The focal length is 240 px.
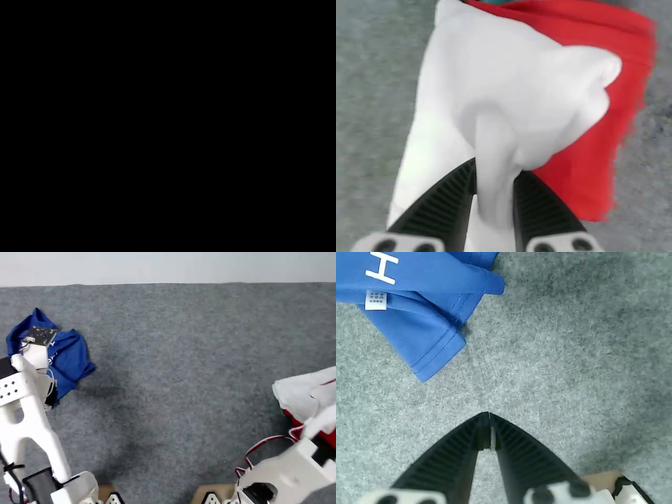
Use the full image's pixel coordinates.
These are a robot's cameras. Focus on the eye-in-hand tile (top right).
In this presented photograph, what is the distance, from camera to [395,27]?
241mm

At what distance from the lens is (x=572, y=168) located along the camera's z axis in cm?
19.6

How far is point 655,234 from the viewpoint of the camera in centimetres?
24.6

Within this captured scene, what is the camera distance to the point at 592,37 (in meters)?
0.188

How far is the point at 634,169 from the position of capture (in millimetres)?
239

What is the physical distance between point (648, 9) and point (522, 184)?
0.211 m

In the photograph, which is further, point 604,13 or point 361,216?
point 361,216

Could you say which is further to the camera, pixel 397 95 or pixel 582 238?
pixel 397 95

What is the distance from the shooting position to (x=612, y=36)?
18.8 centimetres

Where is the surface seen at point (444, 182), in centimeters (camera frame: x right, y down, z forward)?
(-2.9, 2.5, 10.6)

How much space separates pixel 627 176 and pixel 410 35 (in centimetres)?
26.2

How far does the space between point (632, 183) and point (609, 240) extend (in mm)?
66

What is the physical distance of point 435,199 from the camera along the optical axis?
9.5 centimetres

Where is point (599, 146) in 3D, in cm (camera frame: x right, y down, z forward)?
(7.4, 1.7, 19.4)

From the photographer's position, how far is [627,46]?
0.619 ft

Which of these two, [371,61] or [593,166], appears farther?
[371,61]

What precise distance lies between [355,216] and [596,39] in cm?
31.9

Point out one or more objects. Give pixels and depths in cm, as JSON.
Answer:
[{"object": "red shirt", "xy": [588, 157], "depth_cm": 19.4}]
